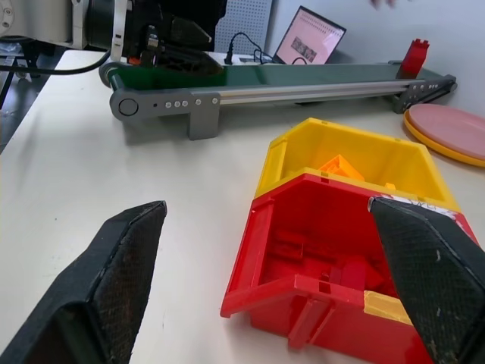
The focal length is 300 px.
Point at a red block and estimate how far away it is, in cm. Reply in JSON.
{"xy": [311, 255], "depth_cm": 26.8}
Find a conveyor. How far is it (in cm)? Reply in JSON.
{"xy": [145, 92], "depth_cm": 34.4}
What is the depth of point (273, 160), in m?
0.329
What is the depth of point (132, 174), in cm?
33.5
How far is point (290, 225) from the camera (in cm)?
27.3
